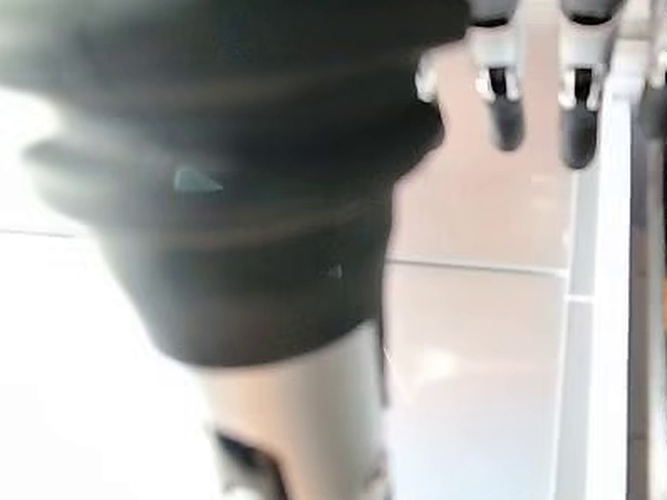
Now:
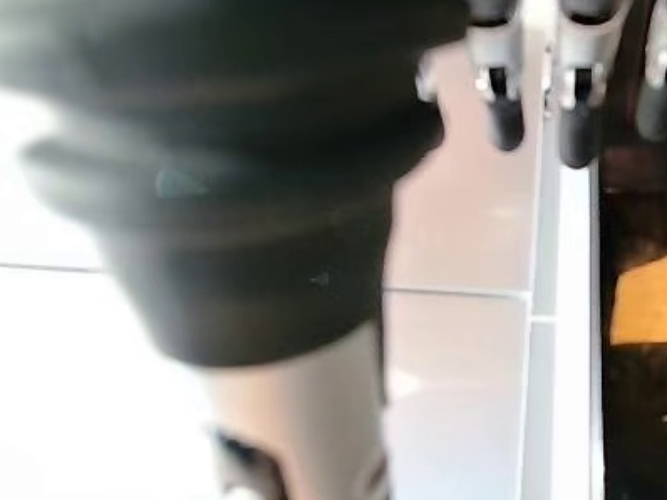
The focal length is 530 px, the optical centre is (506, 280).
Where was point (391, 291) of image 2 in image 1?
[416, 265]
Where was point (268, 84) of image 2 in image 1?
on the gripper
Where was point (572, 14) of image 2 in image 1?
on the gripper
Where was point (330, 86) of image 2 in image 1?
on the gripper
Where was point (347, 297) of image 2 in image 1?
on the gripper
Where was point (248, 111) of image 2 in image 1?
on the gripper
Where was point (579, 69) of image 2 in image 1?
on the gripper
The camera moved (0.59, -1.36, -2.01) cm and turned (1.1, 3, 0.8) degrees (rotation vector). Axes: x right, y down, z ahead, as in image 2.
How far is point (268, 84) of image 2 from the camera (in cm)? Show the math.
In image 1: it moves with the camera, so can't triangulate
Estimated depth ≈ 4.8 cm
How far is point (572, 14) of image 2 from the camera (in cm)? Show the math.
In image 1: it moves with the camera, so can't triangulate
Estimated depth ≈ 12.5 cm
